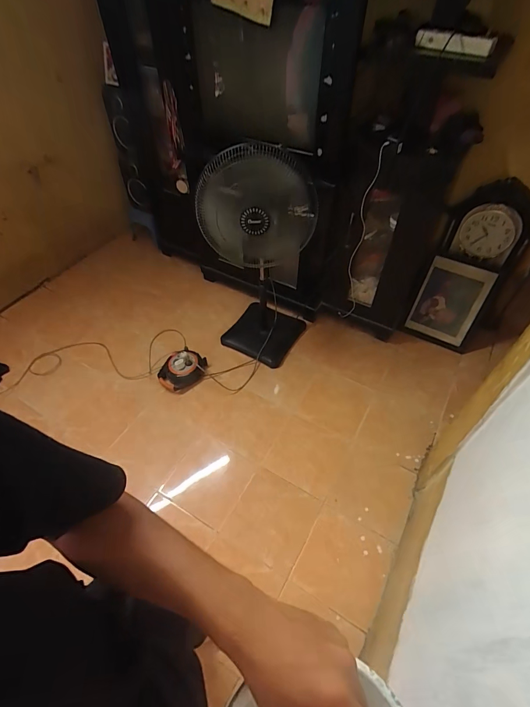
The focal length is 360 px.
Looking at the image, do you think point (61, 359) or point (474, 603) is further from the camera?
point (61, 359)

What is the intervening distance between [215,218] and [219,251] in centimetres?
15.9

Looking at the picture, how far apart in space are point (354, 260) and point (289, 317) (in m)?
0.449

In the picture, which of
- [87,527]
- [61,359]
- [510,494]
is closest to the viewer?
[87,527]

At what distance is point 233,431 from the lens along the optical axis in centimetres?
160.2

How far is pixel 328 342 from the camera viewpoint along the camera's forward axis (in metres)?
1.893

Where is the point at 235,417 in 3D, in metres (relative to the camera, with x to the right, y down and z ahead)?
(-0.135, 0.291, 1.638)

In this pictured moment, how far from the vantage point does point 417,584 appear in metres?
0.933

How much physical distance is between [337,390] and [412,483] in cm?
48.8

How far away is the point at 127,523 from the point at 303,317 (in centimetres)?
169.3

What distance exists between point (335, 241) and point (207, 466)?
3.793 ft

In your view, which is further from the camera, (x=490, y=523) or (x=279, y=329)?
(x=279, y=329)

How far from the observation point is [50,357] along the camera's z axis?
72.38 inches

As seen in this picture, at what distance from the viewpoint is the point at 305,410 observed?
161.7 cm

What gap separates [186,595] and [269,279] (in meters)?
1.803

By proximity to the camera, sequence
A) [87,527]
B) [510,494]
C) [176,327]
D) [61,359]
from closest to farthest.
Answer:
1. [87,527]
2. [510,494]
3. [61,359]
4. [176,327]

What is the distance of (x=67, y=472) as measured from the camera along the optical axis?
0.323m

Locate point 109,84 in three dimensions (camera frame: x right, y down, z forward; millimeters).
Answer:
(-727, -1254, 1691)

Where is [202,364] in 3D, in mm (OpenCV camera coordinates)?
(-304, 52, 1764)

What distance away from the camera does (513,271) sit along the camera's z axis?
1692 mm

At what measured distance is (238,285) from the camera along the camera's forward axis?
6.916 feet

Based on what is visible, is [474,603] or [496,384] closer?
[474,603]

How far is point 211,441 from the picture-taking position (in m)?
1.588
